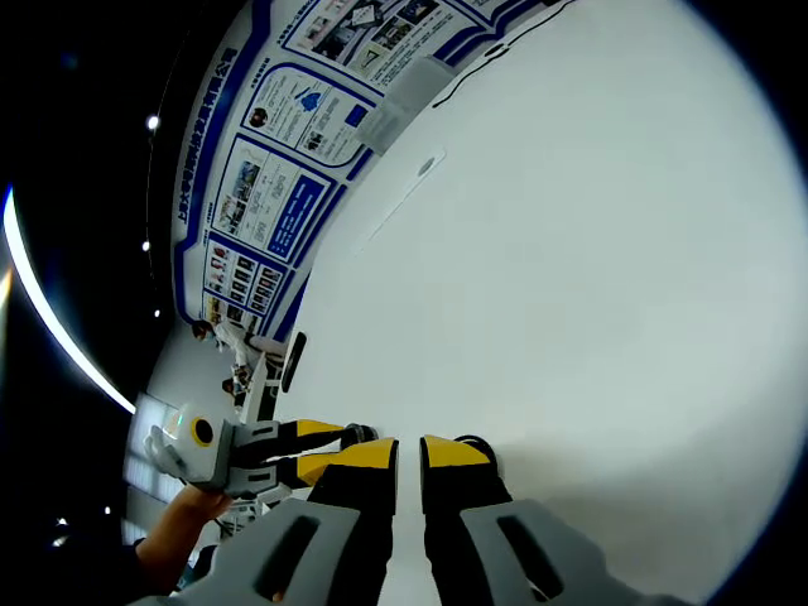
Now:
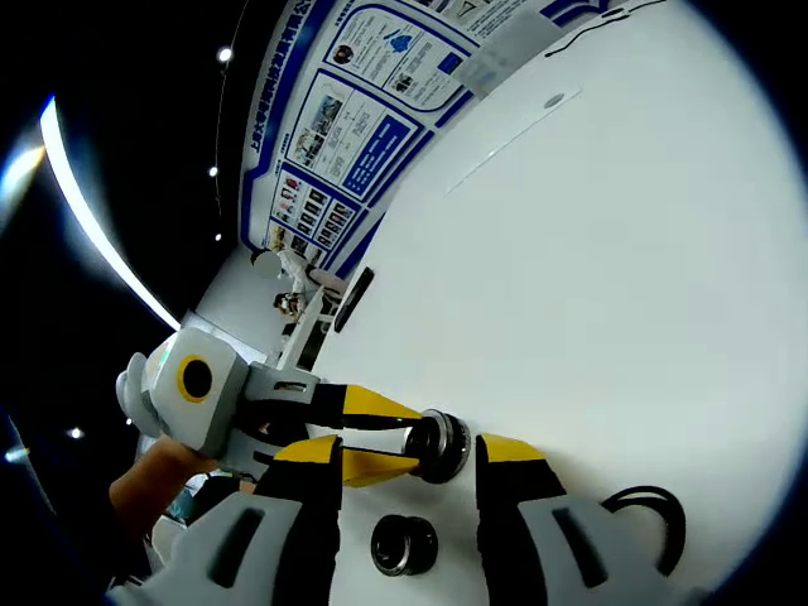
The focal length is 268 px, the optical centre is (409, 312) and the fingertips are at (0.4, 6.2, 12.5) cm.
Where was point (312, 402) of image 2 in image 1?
[278, 436]
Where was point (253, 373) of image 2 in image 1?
[236, 426]
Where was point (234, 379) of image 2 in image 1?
[226, 431]
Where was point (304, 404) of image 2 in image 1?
[274, 438]
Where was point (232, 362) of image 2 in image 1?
[223, 420]
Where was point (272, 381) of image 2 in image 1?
[250, 431]
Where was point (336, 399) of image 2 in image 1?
[293, 430]
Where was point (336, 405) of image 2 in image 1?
[296, 432]
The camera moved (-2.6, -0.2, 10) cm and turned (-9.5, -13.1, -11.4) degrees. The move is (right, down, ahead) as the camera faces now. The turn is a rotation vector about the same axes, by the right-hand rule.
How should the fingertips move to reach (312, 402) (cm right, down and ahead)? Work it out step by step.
Match in image 1: (278, 436)
Lens distortion: too large to triangulate
Depth ≈ 15.2 cm
Right of the camera ≈ -6.0 cm
Down from the camera ≈ 5.5 cm
From the fingertips = (right, down, depth) - fingertips = (-6.0, 5.5, 15.2) - (0.4, 6.2, 12.5) = (-6.4, -0.7, 2.7) cm
Between the fingers? no
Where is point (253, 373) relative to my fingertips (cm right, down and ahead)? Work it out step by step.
Match in image 1: (236, 426)
Lens distortion: too large to triangulate
Depth ≈ 16.4 cm
Right of the camera ≈ -11.1 cm
Down from the camera ≈ 4.3 cm
From the fingertips = (right, down, depth) - fingertips = (-11.1, 4.3, 16.4) - (0.4, 6.2, 12.5) = (-11.5, -1.9, 3.9) cm
Between the fingers? no
